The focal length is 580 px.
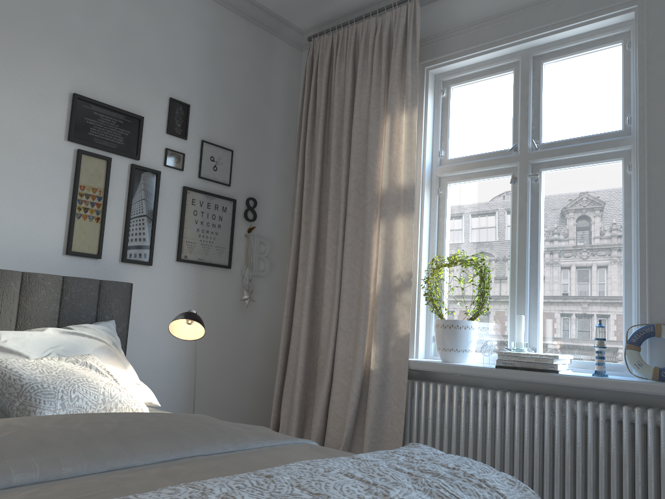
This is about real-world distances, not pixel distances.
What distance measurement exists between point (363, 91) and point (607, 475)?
222 centimetres

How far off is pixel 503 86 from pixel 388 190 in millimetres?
833

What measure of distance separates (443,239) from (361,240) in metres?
0.45

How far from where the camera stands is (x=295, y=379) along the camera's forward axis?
312 cm

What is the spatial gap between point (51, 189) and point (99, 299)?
0.55 metres

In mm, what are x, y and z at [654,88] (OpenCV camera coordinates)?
(1357, -721, 2423)

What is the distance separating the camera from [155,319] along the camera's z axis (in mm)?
3008

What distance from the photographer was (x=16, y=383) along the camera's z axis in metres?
1.77

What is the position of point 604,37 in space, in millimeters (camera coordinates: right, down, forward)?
(1277, -1044, 2700)

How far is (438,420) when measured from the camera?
2.75m

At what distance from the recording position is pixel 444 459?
1.34 metres

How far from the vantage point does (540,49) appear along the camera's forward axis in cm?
288

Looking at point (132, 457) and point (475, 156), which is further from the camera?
point (475, 156)

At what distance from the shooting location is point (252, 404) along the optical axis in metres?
3.49

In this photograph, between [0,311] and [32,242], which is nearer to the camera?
[0,311]

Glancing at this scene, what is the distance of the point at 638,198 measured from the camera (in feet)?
7.99

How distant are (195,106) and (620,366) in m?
2.53

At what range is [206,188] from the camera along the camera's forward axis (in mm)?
3284

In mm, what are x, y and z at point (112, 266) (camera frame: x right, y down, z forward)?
(-1084, 30, 2839)

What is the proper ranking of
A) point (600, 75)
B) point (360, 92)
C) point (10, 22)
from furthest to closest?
point (360, 92)
point (600, 75)
point (10, 22)

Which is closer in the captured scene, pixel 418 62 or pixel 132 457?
pixel 132 457

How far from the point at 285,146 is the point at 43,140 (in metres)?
1.55

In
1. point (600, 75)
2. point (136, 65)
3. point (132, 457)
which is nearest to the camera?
point (132, 457)
